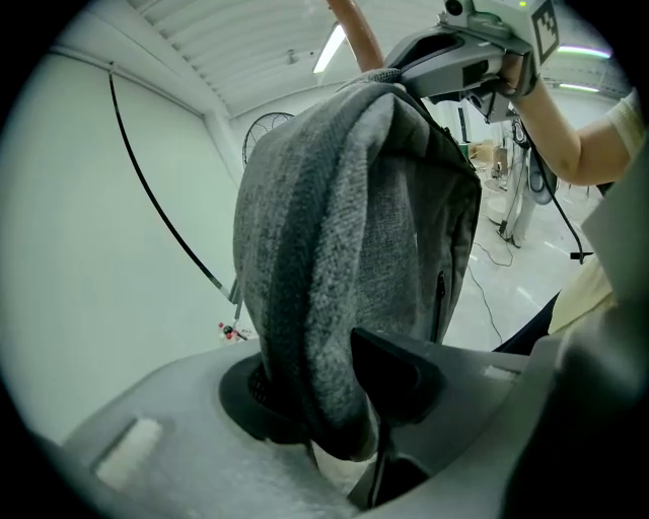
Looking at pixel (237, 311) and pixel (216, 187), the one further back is pixel (216, 187).
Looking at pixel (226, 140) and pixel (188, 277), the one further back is pixel (226, 140).
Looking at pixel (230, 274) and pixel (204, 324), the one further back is pixel (230, 274).
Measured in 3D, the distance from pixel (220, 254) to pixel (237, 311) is 50.6 centimetres.
